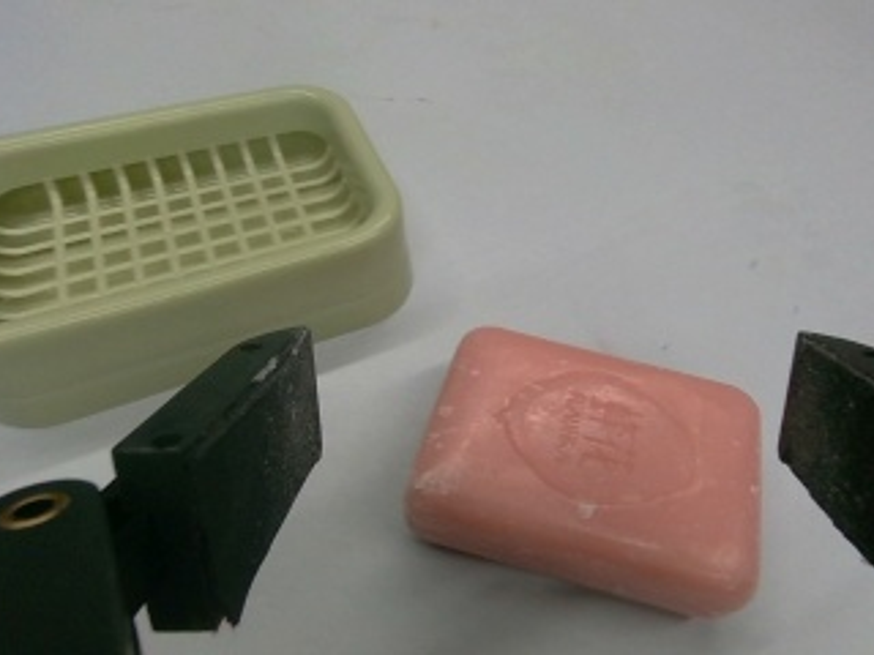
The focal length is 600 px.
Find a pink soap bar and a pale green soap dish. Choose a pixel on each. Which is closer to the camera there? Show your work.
Pink soap bar: at (585, 478), depth: about 12.6 cm
Pale green soap dish: at (132, 238), depth: about 17.6 cm
Depths: 12.6 < 17.6
Closer: pink soap bar
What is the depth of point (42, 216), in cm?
18.3
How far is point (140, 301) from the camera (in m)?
0.143
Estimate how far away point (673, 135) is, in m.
0.257
